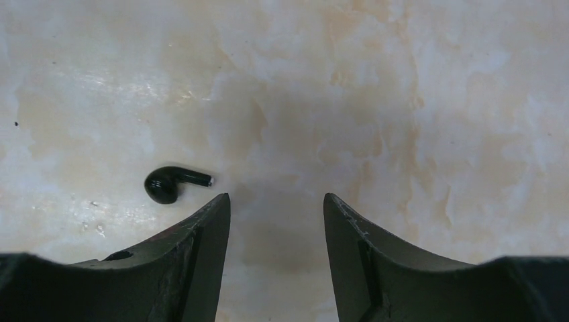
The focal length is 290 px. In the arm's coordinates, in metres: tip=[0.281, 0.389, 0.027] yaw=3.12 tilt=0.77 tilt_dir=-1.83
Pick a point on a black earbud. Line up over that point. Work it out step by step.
Black earbud: pixel (162, 180)
Where the gripper would land: (273, 198)
Error right in the picture: about -0.055 m
Error up in the picture: about 0.013 m
Picture right, in the arm's axes = (cos(yaw), sin(yaw)) = (cos(3.12), sin(3.12)) = (-1.000, 0.022)
Picture up, in the arm's axes = (-sin(yaw), cos(yaw)) = (-0.022, -1.000)
Move = error right * picture right + error up * picture up = -0.055 * (-1.000, 0.022) + 0.013 * (-0.022, -1.000) = (0.055, -0.014) m
Target = tip + move = (0.281, 0.389) + (0.055, -0.014) = (0.336, 0.375) m
Distance to move = sqrt(0.055^2 + (-0.014)^2) = 0.057 m
Lined up before the move (within 0.02 m)? 0.057 >= 0.02, so no
